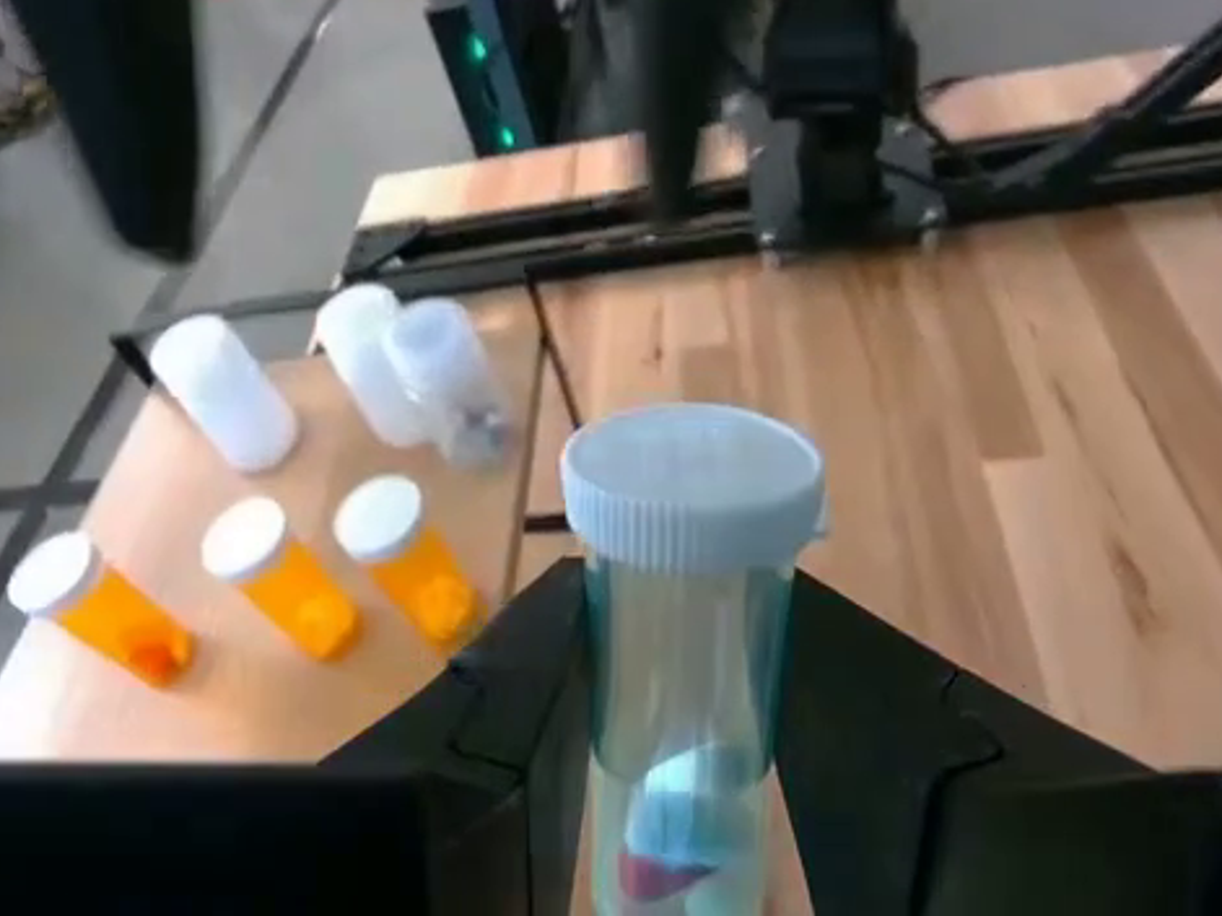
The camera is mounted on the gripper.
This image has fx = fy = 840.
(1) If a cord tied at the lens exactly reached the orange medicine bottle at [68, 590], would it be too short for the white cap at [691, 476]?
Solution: No
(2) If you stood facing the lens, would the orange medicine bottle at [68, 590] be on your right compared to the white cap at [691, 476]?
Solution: Yes
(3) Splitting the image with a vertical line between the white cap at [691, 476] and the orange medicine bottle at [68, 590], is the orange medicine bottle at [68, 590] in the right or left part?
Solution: Left
